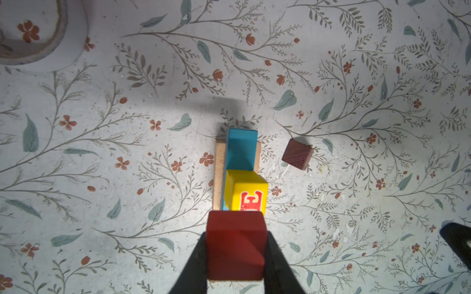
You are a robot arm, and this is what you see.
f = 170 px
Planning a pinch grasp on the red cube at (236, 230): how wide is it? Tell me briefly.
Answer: Something like 2.9 cm.
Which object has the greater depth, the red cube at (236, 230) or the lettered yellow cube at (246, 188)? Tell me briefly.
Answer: The lettered yellow cube is more distant.
